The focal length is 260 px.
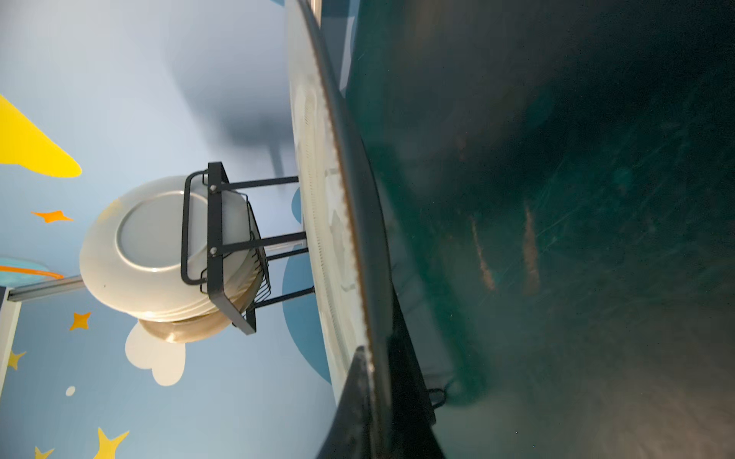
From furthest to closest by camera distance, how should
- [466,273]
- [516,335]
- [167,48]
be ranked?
[167,48] > [466,273] > [516,335]

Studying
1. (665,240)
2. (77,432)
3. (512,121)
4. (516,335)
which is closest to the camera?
(665,240)

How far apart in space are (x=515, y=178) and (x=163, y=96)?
54.0 centimetres

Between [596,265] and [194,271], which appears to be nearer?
[596,265]

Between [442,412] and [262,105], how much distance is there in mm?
545

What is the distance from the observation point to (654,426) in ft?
0.390

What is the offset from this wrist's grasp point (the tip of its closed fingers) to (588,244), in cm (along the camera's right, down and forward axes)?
(11.5, -3.4, 3.9)

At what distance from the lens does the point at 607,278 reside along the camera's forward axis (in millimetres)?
127

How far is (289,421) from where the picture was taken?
0.792m

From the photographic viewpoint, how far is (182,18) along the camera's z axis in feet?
1.152

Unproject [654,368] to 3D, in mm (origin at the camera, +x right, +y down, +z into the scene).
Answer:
(128, 67, 116)

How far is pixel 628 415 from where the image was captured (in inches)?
5.05

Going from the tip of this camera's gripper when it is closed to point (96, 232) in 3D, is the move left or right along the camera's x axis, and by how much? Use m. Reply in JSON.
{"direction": "left", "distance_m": 0.344}

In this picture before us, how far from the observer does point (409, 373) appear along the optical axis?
7.5cm

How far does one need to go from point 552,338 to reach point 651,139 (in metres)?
0.116

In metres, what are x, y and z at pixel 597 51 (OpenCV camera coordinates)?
(0.104, -0.068, 0.117)

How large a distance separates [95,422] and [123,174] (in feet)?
2.235

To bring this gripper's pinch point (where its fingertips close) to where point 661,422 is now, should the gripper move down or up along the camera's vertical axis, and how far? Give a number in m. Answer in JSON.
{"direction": "down", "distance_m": 0.040}

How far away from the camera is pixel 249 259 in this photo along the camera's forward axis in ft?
1.251

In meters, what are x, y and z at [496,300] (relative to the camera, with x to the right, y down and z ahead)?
(0.099, 0.066, 0.201)

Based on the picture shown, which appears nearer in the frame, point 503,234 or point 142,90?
point 503,234

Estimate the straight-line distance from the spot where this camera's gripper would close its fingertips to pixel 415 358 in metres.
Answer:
0.284

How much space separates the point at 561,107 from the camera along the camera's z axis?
0.136 m

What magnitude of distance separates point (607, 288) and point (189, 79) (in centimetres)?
56.2

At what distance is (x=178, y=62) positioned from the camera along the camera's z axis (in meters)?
0.396

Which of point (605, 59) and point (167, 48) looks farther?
point (167, 48)

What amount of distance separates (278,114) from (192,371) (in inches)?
31.36
